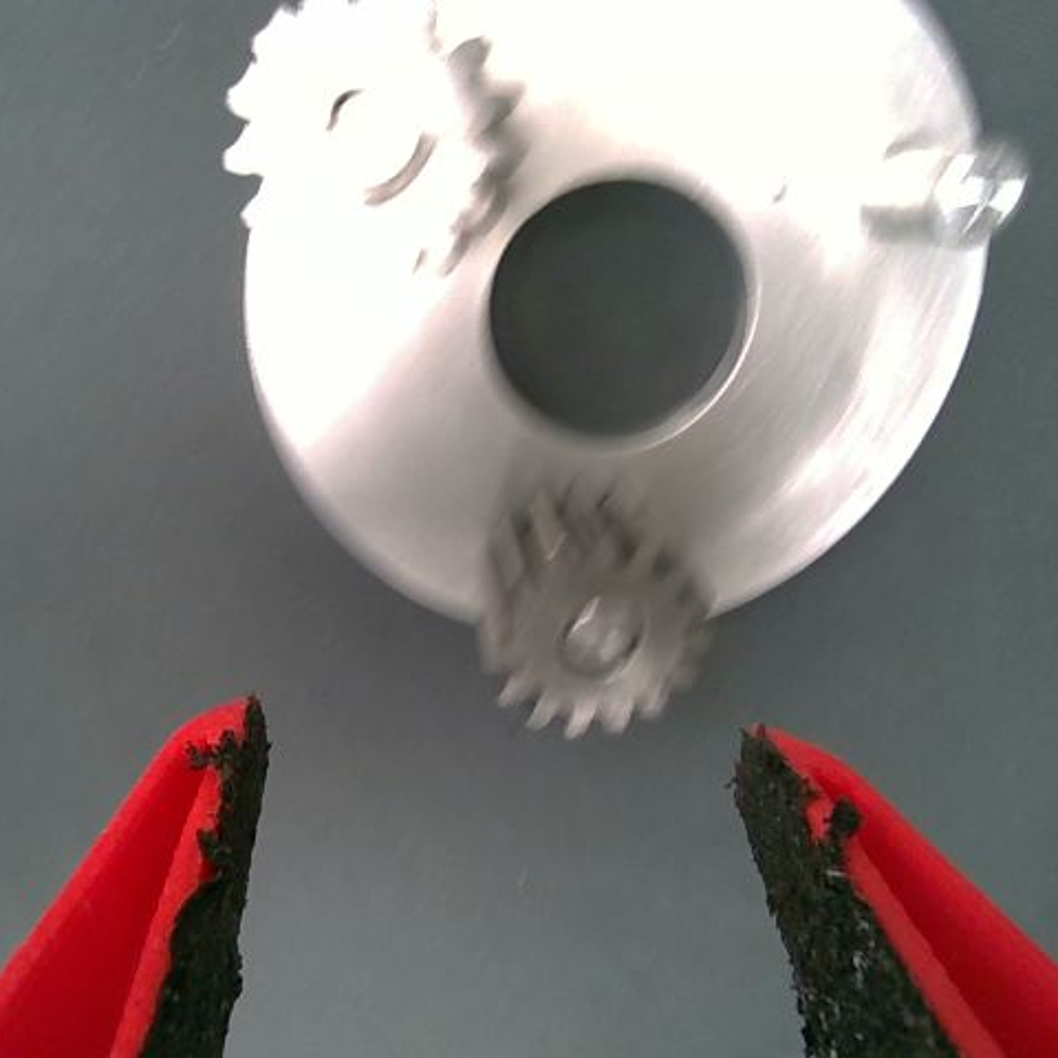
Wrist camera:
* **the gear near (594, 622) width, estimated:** 4.0cm
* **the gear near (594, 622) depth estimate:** 15.1cm
